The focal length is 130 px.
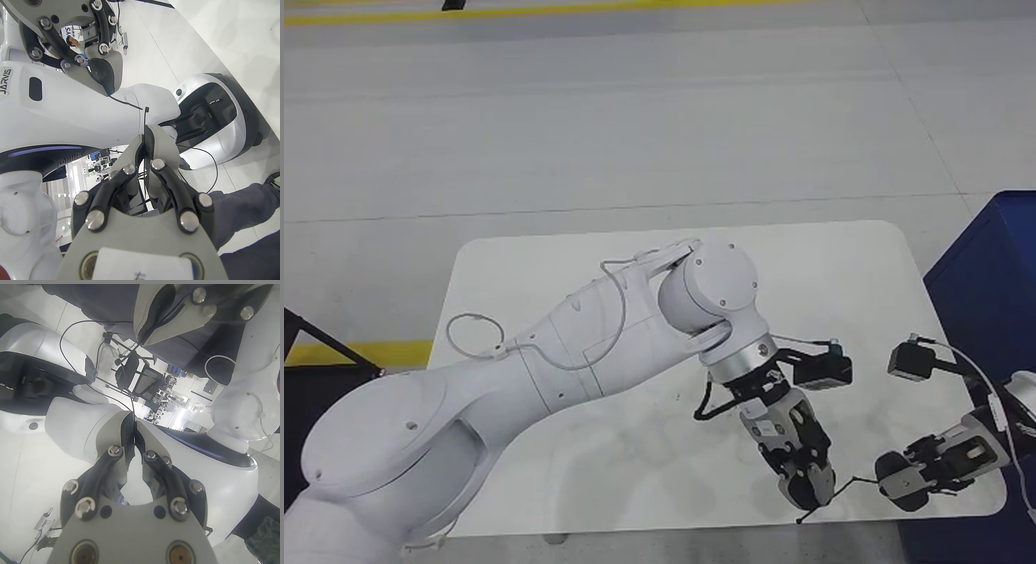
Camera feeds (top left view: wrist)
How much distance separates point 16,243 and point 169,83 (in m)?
1.605

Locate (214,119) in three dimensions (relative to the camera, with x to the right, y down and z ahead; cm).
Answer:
(46.5, -12.5, 78.2)

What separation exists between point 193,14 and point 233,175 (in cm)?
98.1

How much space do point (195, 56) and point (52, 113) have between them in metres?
1.302

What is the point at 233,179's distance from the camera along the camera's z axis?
0.909m

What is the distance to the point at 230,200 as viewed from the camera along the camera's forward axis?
19.01 inches

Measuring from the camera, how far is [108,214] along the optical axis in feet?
0.208

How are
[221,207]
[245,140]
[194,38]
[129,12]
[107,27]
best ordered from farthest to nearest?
[129,12] > [194,38] > [245,140] > [221,207] > [107,27]

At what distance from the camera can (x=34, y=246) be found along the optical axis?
7.72 inches

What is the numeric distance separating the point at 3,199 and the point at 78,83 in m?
0.296

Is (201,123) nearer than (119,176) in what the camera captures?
No

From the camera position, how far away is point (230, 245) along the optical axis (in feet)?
3.141

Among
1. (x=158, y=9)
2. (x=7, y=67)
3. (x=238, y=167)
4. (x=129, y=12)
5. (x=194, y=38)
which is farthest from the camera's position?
(x=129, y=12)

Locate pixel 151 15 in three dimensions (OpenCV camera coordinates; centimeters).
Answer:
(15.3, -163.3, 151.7)

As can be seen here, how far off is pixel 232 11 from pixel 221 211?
1.877 ft

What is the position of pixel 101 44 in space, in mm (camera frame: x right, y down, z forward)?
(-35, -88, 109)

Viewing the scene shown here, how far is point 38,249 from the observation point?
20.0 cm

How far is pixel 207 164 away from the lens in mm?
785

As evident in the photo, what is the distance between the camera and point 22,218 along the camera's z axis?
19.7 centimetres

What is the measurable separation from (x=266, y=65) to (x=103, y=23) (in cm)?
27.7

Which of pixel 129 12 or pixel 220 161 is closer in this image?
pixel 220 161

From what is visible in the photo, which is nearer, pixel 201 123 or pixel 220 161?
pixel 220 161

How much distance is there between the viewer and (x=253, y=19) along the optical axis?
197mm
